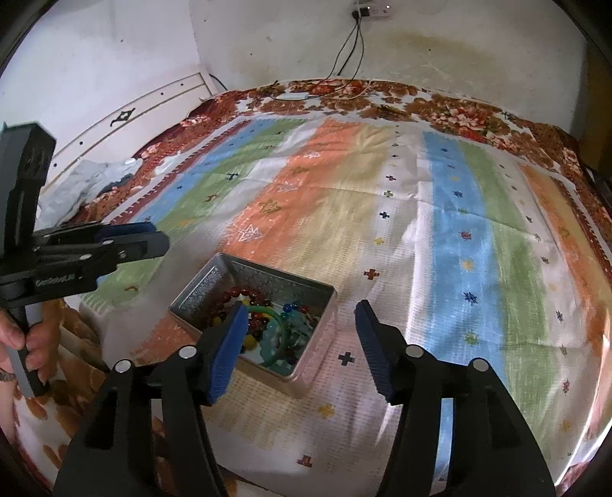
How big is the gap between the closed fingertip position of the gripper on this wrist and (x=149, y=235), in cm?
12.1

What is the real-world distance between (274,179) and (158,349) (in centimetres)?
38.2

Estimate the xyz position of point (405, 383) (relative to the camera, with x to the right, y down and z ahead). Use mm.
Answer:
(34, 44, 64)

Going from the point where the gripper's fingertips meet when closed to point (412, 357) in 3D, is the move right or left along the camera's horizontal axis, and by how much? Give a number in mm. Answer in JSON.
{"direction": "right", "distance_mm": 37}

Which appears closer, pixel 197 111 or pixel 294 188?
pixel 294 188

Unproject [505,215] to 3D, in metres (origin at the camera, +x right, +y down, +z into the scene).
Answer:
(0.397, -0.070, 0.336)

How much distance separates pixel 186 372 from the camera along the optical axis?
0.205ft

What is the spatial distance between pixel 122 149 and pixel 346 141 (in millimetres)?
924

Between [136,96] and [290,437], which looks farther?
[136,96]

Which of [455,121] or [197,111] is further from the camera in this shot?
[197,111]

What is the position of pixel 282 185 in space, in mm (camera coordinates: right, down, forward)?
(-45, -130, 454)

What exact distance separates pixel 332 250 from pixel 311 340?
0.579ft

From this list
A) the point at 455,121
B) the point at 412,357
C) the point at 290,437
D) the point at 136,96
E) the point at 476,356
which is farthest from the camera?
the point at 136,96

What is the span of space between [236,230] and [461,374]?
36.0cm

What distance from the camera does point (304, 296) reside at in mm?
231

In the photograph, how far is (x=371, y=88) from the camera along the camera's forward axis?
2.702 ft

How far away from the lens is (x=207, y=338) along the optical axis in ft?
0.27

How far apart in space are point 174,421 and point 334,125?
29.38 inches

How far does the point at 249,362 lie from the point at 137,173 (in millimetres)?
773

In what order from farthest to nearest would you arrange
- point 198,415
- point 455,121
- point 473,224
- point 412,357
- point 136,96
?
point 136,96 > point 455,121 > point 473,224 > point 412,357 > point 198,415

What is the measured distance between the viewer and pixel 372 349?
0.09 m

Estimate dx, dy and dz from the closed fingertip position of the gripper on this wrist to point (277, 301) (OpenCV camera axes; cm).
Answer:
(-3.4, 2.3, 13.8)

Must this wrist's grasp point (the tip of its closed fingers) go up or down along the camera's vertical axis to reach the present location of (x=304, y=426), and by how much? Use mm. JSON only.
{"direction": "down", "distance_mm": 124}

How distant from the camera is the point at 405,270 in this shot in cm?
28.6

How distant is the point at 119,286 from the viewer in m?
0.31

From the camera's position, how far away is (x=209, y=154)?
0.62 metres

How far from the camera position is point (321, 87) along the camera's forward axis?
899 millimetres
